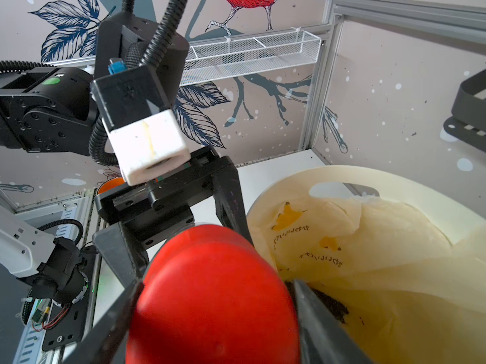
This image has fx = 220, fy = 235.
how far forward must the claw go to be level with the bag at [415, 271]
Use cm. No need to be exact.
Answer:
About 13 cm
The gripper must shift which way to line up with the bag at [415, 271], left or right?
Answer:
Right
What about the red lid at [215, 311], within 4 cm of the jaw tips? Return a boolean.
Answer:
True
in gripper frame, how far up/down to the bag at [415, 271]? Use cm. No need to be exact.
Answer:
14 cm down
